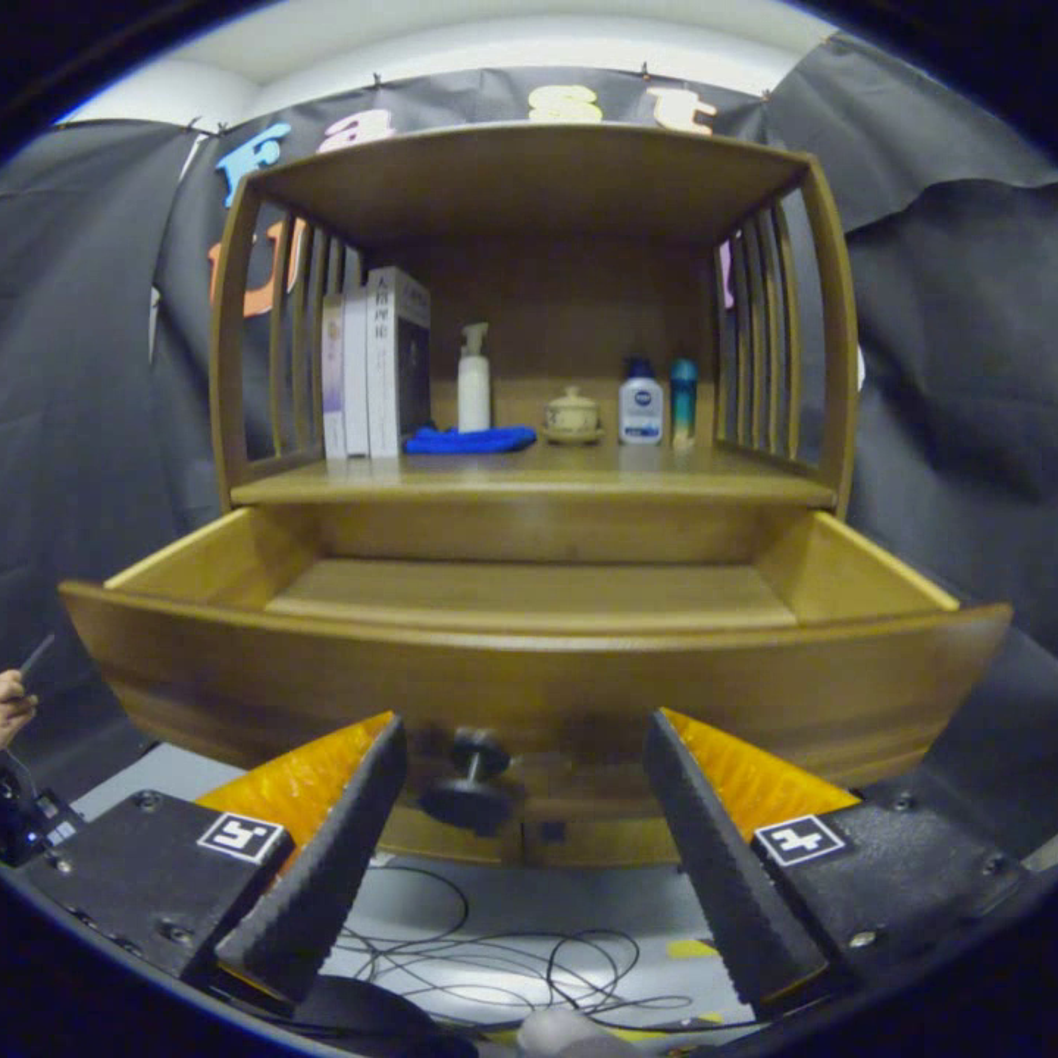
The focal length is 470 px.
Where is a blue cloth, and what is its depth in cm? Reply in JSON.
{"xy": [437, 443], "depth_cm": 56.3}
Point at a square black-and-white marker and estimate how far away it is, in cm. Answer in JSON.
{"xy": [795, 839], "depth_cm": 6.1}
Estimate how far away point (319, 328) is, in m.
0.50
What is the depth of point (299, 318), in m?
0.47
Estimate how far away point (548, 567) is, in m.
0.47
